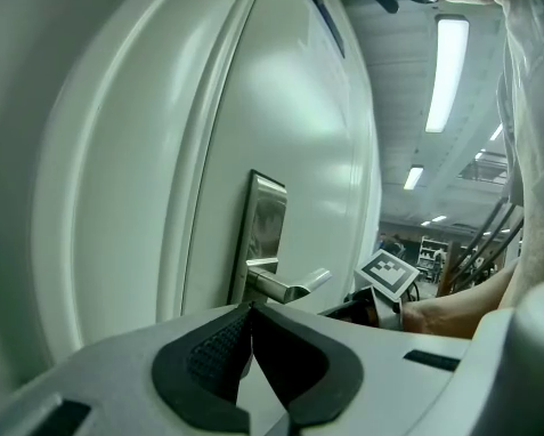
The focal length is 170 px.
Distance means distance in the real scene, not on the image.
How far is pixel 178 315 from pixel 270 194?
0.543 feet

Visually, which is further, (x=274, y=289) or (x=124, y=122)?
(x=274, y=289)

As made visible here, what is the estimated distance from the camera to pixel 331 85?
1.268 ft

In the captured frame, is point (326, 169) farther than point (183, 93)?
Yes

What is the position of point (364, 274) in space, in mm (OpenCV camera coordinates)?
(117, 70, 204)

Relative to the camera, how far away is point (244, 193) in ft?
0.611

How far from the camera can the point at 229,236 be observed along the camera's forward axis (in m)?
0.177

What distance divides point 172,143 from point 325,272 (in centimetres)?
26.5

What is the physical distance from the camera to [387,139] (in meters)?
2.087

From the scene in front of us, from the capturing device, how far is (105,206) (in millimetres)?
67

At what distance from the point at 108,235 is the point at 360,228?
39.94 inches

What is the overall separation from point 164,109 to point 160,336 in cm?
13.3

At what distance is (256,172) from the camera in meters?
0.194

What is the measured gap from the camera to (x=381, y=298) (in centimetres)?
17.5

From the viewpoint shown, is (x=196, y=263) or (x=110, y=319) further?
(x=196, y=263)

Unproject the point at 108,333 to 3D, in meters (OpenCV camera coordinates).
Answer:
(-0.103, 0.078, 0.069)

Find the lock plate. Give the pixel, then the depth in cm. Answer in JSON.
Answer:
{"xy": [267, 216], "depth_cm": 20.7}

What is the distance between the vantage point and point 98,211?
63mm
